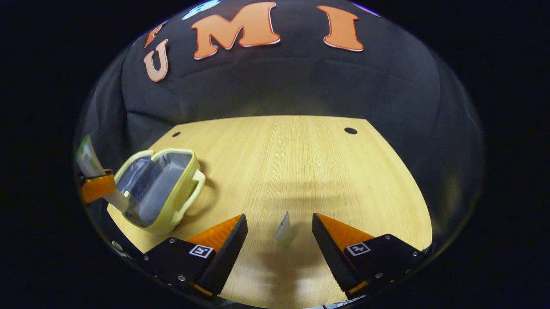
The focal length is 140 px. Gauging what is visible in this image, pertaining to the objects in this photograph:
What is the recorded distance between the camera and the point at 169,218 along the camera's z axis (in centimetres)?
20.0

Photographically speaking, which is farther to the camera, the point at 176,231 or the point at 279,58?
the point at 279,58

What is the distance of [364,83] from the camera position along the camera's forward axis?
0.420 m

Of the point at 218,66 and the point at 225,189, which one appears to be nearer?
the point at 225,189

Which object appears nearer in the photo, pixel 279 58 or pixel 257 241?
pixel 257 241

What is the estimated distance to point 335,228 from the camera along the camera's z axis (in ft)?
0.354

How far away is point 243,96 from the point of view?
0.565 m

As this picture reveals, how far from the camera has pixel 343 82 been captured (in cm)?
44.5

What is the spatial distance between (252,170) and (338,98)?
0.498 metres

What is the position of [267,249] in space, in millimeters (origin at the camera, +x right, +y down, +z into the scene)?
(-14, 184, 198)

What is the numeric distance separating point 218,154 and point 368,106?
68.6cm

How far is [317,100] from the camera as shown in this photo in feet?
1.775

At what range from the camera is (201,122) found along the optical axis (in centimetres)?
71.1

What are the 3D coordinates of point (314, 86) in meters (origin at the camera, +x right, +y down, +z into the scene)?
(0.162, -0.337, 0.489)

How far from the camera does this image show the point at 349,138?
17.86 inches

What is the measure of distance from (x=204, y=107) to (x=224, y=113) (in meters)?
0.119

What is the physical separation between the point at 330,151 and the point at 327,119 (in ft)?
0.865

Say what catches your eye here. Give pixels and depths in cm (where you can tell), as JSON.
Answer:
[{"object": "table", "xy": [300, 163], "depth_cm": 37.5}, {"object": "open case", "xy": [157, 189]}]
